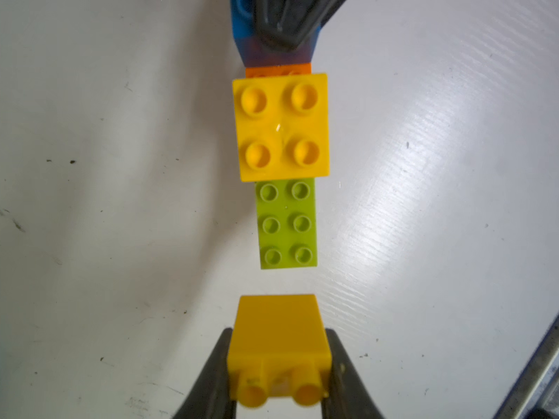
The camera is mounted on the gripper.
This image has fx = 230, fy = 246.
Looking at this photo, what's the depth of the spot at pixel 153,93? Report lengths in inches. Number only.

6.5

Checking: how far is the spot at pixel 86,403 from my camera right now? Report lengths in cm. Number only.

19.5

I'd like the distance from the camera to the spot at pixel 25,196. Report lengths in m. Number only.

0.171

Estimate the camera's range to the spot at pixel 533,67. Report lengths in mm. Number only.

172

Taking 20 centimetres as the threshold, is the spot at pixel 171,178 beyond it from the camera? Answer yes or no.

No

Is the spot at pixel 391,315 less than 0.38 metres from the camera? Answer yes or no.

Yes

